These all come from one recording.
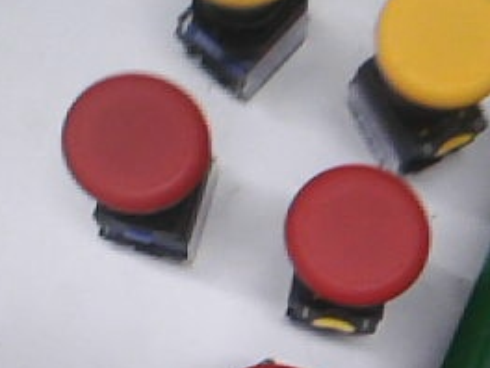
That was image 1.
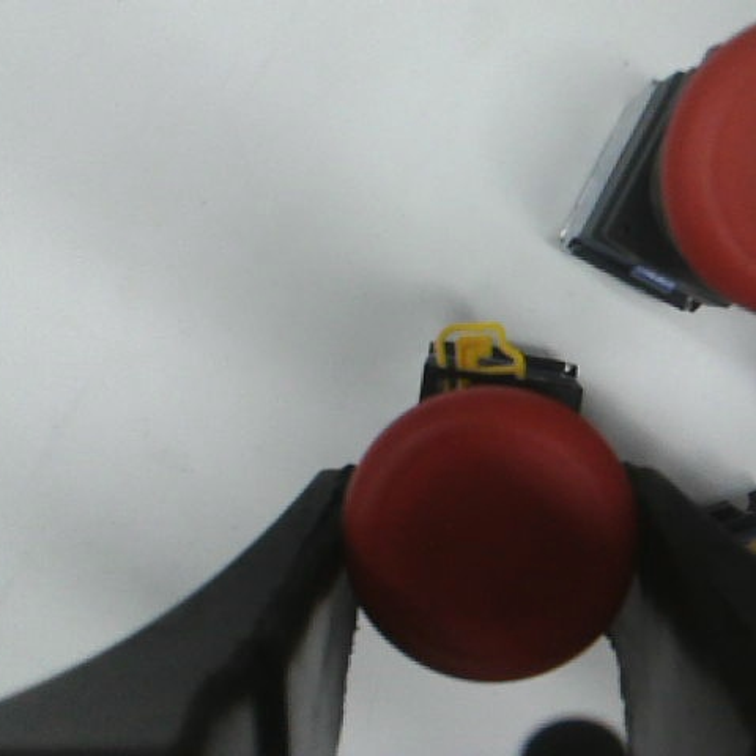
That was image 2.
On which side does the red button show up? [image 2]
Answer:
Right
